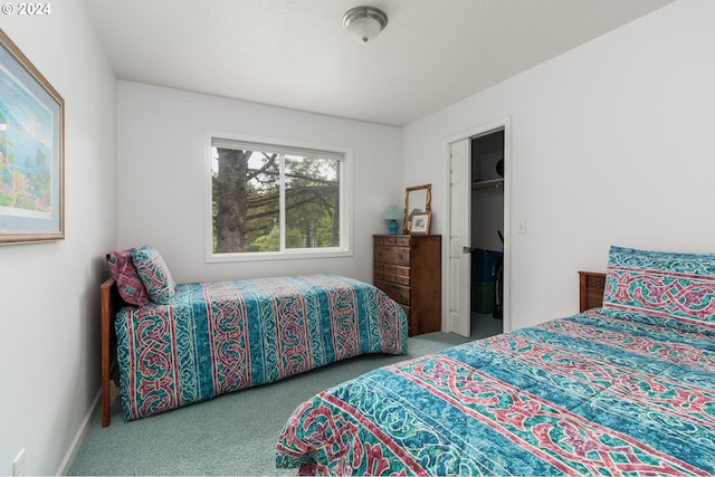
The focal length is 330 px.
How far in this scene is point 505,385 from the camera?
1.03 m

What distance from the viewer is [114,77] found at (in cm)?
286

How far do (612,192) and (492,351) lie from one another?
1.72 m

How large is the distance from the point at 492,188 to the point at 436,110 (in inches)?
49.2

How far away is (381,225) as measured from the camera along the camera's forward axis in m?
4.27

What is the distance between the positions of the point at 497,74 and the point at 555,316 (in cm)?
209

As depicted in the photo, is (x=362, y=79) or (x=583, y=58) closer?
(x=583, y=58)

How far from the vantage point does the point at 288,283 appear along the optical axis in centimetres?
306

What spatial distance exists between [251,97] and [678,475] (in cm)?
370

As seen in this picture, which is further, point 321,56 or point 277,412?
point 321,56

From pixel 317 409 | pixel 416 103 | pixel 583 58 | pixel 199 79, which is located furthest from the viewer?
pixel 416 103

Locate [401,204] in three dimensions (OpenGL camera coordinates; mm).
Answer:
(577, 439, -4328)

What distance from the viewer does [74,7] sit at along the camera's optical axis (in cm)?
177

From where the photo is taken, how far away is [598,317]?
1807mm

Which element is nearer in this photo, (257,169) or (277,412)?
(277,412)

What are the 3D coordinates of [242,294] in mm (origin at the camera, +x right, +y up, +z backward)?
(-889, -434, -2568)

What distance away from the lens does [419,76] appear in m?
2.90

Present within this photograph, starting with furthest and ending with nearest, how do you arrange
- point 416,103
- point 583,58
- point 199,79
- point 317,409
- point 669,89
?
point 416,103
point 199,79
point 583,58
point 669,89
point 317,409

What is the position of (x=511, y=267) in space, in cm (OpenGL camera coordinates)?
(138, -26, -298)

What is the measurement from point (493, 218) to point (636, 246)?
265 cm

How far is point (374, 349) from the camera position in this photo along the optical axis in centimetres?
291

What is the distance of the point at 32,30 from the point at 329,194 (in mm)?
2963

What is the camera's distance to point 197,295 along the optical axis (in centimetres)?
252
